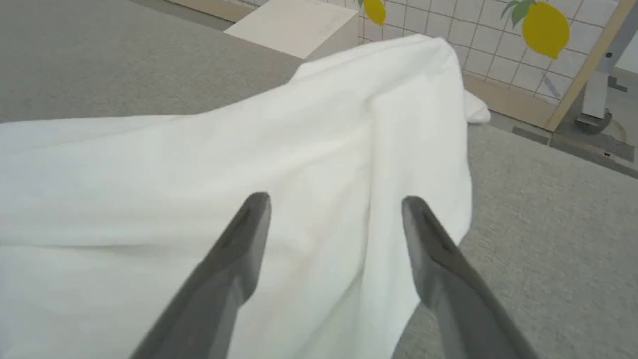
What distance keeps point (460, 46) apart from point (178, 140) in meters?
0.67

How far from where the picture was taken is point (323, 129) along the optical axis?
7.93 inches

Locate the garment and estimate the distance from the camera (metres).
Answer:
(157, 166), 0.192 metres

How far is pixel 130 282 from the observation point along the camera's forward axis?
0.538 ft

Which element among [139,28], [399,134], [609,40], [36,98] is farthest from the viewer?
[609,40]

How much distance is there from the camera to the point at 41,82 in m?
0.29

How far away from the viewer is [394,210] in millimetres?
171

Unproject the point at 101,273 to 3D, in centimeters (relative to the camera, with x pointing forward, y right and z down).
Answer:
(16.5, -10.4, 4.5)

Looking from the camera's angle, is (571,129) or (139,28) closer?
(139,28)

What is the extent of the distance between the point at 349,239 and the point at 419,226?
0.08 meters

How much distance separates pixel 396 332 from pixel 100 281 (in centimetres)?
13.9

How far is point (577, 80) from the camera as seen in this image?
60.8cm

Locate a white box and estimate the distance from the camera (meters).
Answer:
[296,24], 0.758 meters

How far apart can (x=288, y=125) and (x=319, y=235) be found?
0.220ft

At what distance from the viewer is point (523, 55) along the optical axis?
2.072 feet

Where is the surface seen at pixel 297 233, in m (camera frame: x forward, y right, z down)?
(0.172, -0.010, 0.027)

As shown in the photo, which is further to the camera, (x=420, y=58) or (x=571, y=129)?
(x=571, y=129)

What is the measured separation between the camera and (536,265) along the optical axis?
0.566 ft

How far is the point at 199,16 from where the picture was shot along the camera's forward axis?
1084mm
